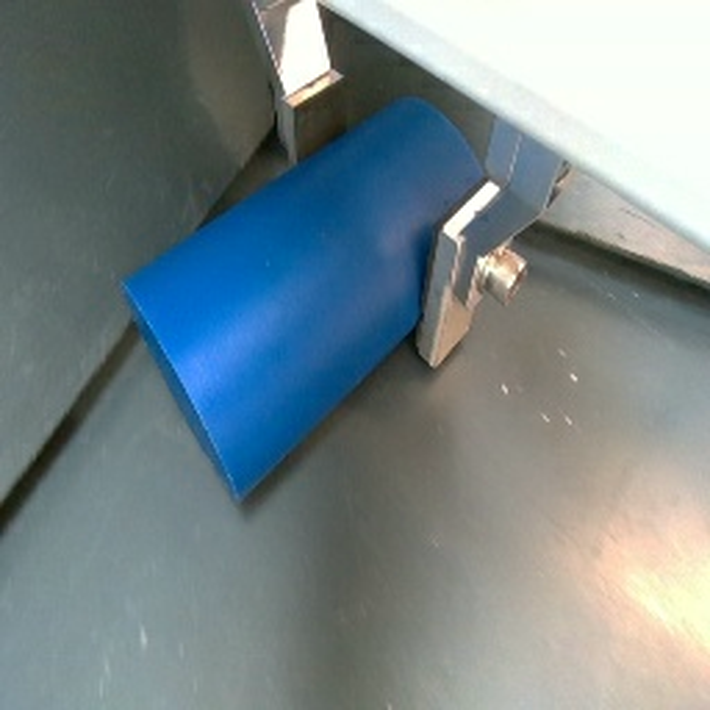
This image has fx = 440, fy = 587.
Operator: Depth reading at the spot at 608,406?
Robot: The spot at 608,406 sits about 0.136 m away.
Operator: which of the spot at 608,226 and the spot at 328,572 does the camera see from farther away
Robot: the spot at 608,226
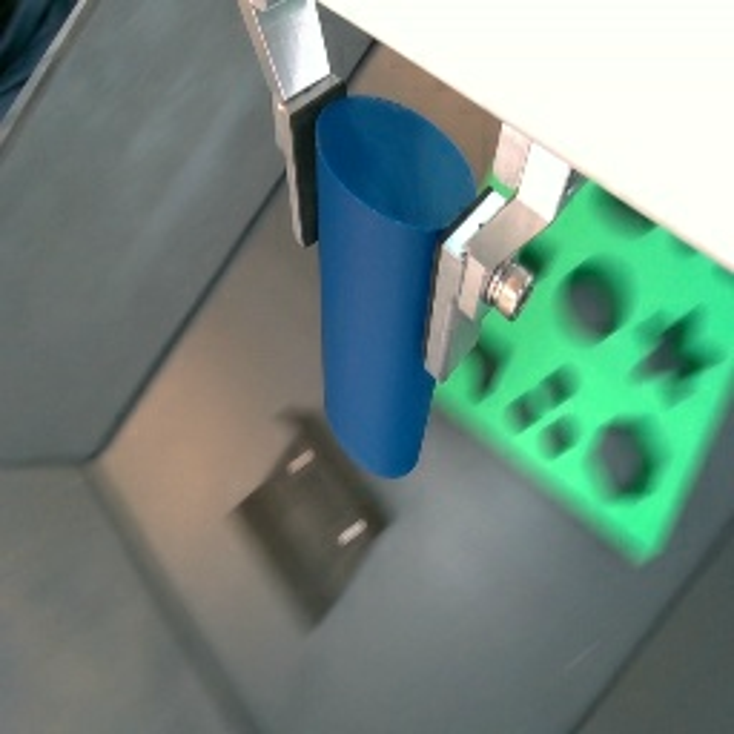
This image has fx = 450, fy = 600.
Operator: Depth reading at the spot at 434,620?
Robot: The spot at 434,620 sits about 0.428 m away.
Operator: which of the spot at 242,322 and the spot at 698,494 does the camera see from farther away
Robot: the spot at 242,322
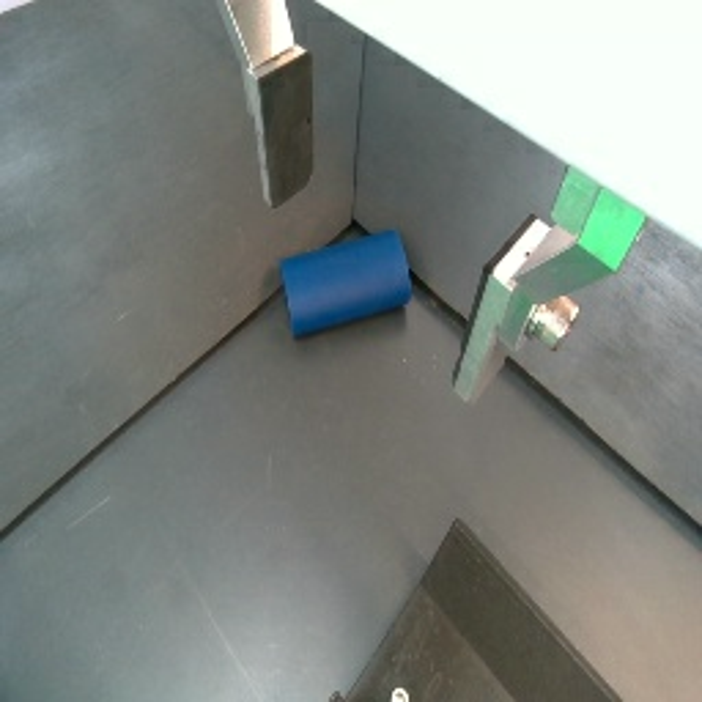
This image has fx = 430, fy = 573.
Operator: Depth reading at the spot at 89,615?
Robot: The spot at 89,615 sits about 0.262 m away.
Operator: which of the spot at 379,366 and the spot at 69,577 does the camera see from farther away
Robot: the spot at 379,366
